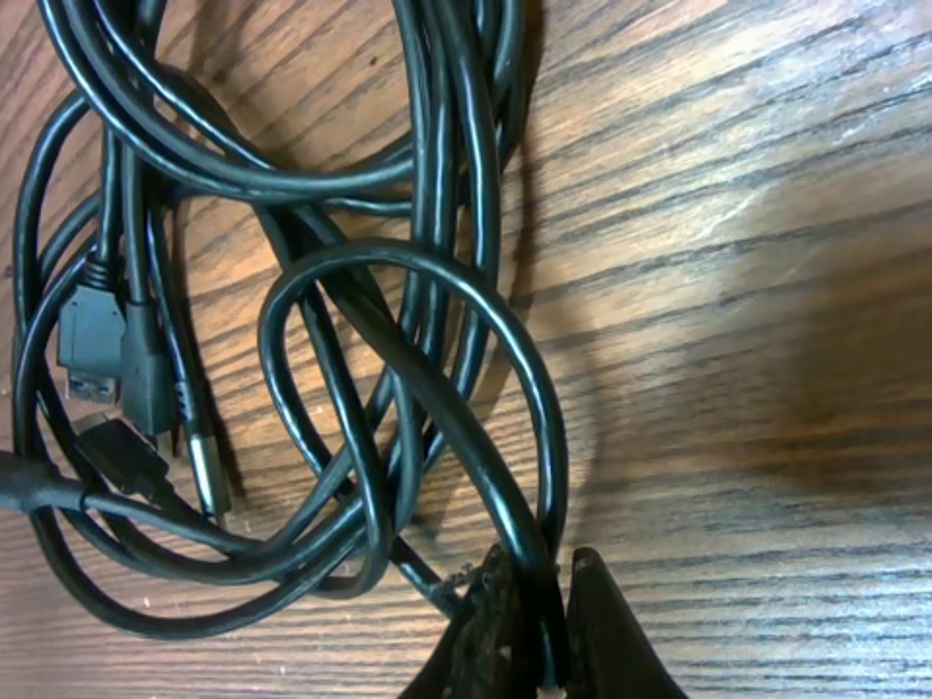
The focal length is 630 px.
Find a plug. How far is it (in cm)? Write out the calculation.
Location: (90, 322)
Edges: (59, 341), (121, 346)
Size in the image = √((121 - 59)² + (346 - 341)²) = 62 px
Real size ≈ 1.7 cm
Depth = focal length × real size / size in the image = 630 × 1.7 / 62 = 17.3 cm
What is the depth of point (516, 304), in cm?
12.2
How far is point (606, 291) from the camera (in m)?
0.114
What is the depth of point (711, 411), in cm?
11.0
